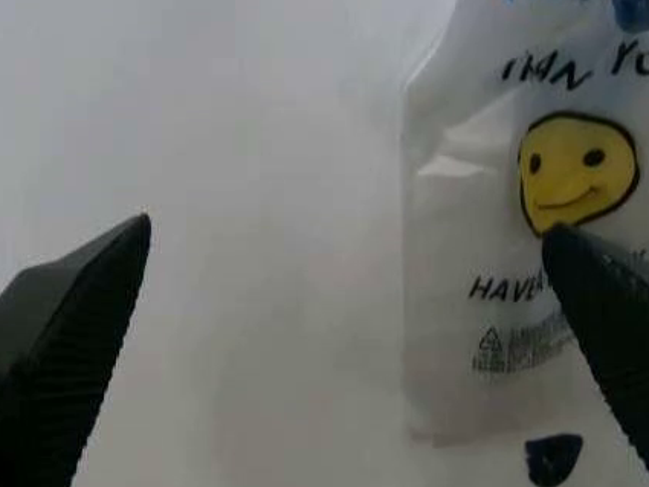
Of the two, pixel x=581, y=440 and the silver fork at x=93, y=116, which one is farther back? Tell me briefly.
I don't see any silver fork in this image.
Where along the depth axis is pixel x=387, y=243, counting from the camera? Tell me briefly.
I'd say 0.447 m.
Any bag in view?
yep
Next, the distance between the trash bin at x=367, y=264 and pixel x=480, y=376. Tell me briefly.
I can't spot any trash bin.
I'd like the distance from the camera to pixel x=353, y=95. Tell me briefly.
Roughly 0.417 m from the viewpoint.
